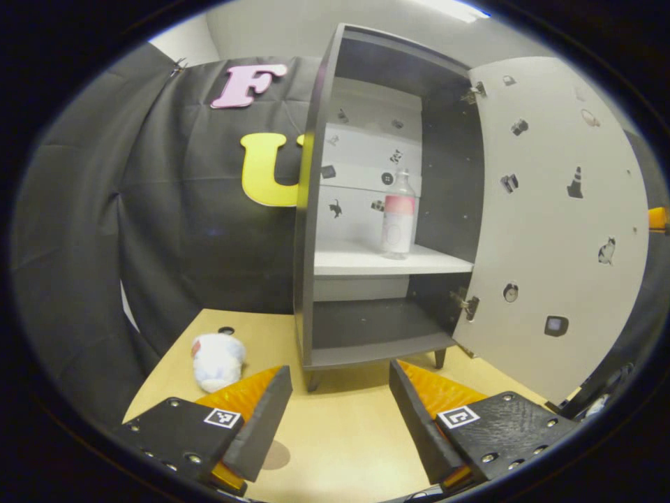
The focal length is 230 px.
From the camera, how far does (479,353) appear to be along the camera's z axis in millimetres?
339

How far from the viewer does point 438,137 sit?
52.8cm

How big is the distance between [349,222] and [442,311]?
1.233ft

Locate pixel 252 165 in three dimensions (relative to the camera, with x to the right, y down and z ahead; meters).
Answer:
(-0.284, -0.332, 0.674)

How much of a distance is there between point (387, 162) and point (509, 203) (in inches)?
15.52

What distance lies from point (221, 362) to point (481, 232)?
626 mm

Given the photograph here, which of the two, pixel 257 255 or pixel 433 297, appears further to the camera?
pixel 257 255

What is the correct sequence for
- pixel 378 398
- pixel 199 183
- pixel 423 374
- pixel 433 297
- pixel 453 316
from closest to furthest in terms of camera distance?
pixel 423 374 → pixel 378 398 → pixel 453 316 → pixel 433 297 → pixel 199 183

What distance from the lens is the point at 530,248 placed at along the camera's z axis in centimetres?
26.7

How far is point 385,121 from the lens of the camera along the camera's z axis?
22.69 inches

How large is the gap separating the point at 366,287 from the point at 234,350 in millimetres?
407

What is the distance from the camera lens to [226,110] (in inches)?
24.47

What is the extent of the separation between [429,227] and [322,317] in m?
0.41

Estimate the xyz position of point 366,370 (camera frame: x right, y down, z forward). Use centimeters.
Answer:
(7.9, 34.4, 48.9)

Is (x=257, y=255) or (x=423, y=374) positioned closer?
(x=423, y=374)

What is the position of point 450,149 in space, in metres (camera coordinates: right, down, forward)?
(0.312, -0.317, 0.490)

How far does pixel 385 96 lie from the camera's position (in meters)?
0.55

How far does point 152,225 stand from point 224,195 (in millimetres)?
319

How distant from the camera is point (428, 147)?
58.4 cm

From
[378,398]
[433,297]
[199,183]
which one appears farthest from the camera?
[199,183]

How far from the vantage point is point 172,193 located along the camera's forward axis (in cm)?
61.7

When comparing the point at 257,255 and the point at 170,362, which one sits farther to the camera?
the point at 257,255

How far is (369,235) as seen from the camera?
0.65 m
